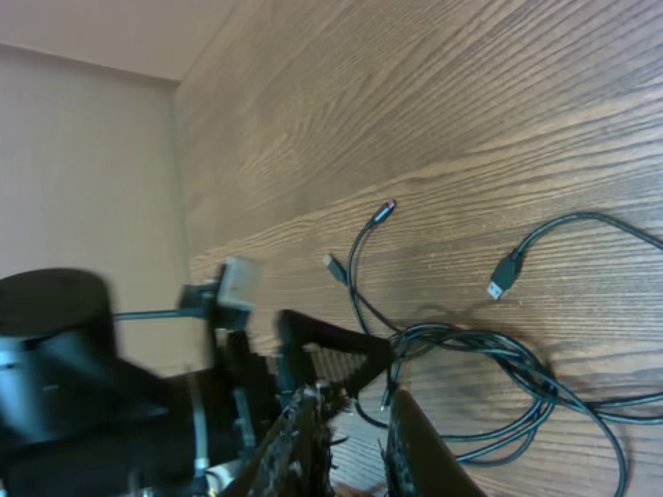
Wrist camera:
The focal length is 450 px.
For this photo, is pixel (348, 445) or pixel (130, 409) closer to the camera?
(A) pixel (348, 445)
(B) pixel (130, 409)
Answer:
(B) pixel (130, 409)
Let me know the depth of pixel (419, 140).
(A) 0.128 m
(B) 0.234 m
(C) 0.426 m
Answer:
(C) 0.426 m
Is pixel (205, 156) more in the foreground than pixel (629, 268)?
(A) No
(B) Yes
Answer:
(A) No
Which of these two is further from the camera: pixel (611, 381), pixel (51, 378)?
(A) pixel (51, 378)
(B) pixel (611, 381)
Answer:
(B) pixel (611, 381)
How far does pixel (419, 140) sit from pixel (629, 268)?
(A) 0.218 m
(B) 0.062 m
(C) 0.116 m
Answer:
(A) 0.218 m
Say how far pixel (611, 381) is from pixel (205, 156).
(A) 0.787 m
(B) 0.449 m
(C) 1.381 m
Answer:
(A) 0.787 m
need distance pixel (51, 378) to pixel (130, 409)
(A) 0.035 m
(B) 0.050 m
Answer:
(B) 0.050 m
